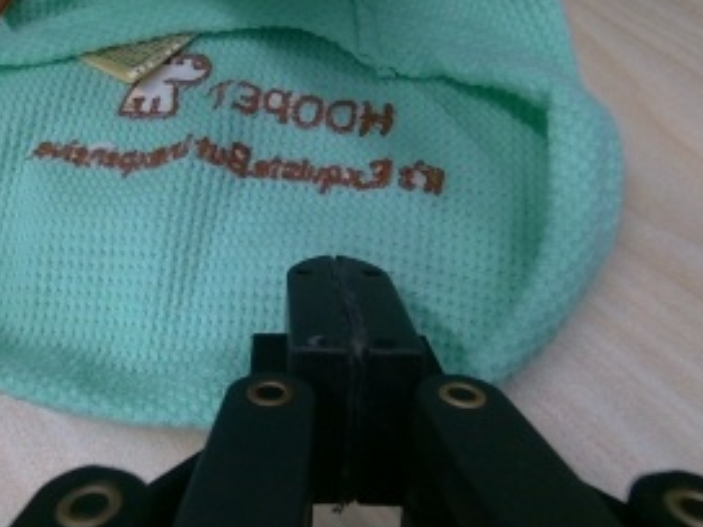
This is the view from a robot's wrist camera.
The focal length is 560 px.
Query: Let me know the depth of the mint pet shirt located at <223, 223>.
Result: 100mm from the camera.
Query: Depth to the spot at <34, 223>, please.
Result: Approximately 97mm.
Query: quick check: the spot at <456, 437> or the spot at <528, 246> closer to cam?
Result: The spot at <456, 437> is the nearer one.
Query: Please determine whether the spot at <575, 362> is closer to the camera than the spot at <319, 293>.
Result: no
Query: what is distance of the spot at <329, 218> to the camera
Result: Maybe 102mm.
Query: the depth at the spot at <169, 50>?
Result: Estimated at 121mm.
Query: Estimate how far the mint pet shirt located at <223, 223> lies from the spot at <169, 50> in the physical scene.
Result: ~49mm
